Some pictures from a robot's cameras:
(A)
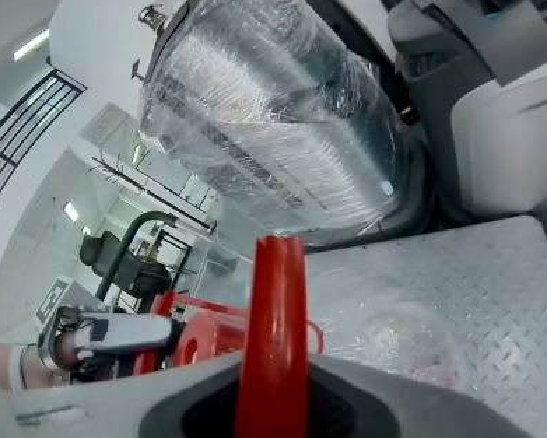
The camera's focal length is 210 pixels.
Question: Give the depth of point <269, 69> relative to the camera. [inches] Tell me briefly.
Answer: 17.7in, roughly.

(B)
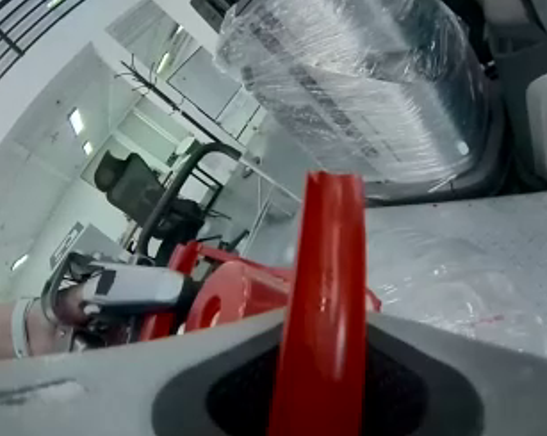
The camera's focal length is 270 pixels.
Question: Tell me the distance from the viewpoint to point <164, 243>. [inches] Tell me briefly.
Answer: 79.4in.

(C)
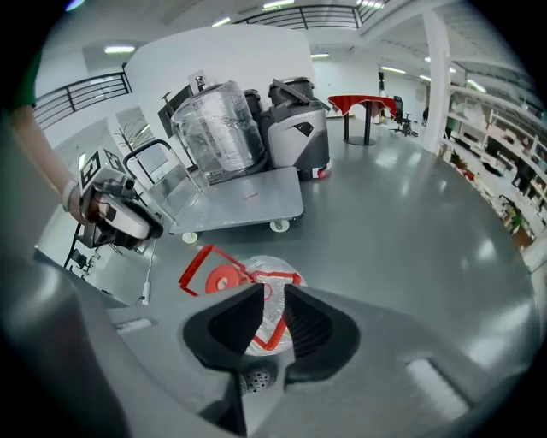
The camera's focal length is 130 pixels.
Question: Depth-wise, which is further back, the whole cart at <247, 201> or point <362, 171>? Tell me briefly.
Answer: I think point <362, 171>.

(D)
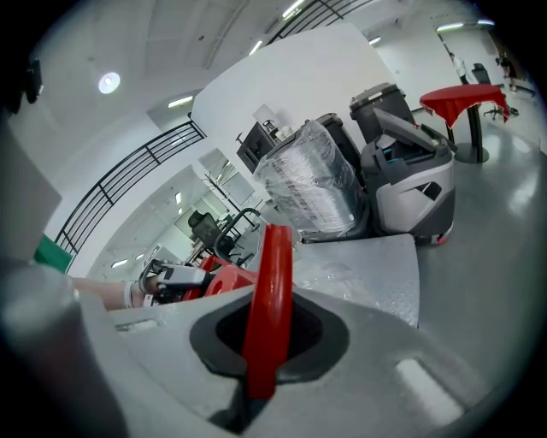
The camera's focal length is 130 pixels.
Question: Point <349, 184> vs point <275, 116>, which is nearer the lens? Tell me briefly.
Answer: Point <349, 184> is the nearer one.

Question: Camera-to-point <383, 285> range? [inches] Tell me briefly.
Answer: Maybe 22.1in.

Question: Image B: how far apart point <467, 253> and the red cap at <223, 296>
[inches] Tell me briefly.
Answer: About 31.2in apart.

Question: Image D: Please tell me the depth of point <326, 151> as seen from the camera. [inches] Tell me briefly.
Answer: 30.7in or so.

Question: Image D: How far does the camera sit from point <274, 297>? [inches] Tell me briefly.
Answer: Its depth is about 3.0in.

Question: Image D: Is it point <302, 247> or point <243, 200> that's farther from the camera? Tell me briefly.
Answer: The farther one is point <243, 200>.

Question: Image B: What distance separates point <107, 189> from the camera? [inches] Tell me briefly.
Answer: I'd estimate 75.7in.

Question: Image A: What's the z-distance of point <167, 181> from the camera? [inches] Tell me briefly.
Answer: 140.3in, roughly.

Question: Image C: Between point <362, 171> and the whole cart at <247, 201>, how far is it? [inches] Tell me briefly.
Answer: About 47.4in apart.

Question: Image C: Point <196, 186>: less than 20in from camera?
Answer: No

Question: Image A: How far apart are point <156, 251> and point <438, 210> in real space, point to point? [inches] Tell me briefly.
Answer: I get 135.1in.

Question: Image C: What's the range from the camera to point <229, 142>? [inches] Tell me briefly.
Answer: I'd say 40.8in.

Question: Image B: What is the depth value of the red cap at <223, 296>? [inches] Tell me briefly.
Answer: 5.9in.

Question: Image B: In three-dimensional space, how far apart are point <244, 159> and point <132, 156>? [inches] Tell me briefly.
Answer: roughly 46.9in

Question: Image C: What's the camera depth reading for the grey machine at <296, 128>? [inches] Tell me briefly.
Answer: Somewhere near 34.9in.

